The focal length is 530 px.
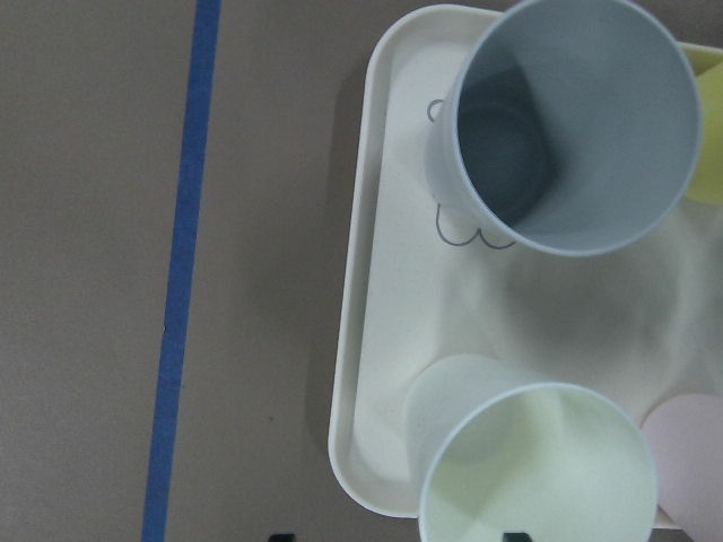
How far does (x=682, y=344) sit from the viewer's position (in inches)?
9.99

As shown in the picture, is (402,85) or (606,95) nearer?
(606,95)

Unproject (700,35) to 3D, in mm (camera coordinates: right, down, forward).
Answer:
(158, -112, 244)

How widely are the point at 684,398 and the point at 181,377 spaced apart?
0.235m

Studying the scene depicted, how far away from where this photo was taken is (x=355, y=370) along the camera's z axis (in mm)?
235

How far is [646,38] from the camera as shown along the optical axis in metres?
0.158

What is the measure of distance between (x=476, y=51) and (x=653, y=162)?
0.073 meters

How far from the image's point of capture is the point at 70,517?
22.9 cm

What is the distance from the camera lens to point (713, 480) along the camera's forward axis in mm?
196

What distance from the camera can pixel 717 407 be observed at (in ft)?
0.746

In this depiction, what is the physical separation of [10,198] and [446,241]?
7.29 inches

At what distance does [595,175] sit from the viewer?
0.203m

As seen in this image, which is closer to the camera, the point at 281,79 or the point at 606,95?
the point at 606,95

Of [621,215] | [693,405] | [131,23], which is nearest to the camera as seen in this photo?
[621,215]

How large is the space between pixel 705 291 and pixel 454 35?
0.559ft

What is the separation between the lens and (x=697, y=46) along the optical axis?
0.231 metres

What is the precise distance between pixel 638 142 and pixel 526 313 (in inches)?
3.61

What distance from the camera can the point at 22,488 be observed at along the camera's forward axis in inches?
8.91

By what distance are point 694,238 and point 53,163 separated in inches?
11.41

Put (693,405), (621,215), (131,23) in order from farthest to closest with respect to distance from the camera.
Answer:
(693,405)
(131,23)
(621,215)

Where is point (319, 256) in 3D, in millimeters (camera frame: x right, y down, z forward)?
(-19, -8, 232)

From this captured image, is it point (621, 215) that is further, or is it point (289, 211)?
point (289, 211)

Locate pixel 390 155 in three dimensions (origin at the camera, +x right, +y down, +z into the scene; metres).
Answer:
(0.012, -0.052, 0.231)
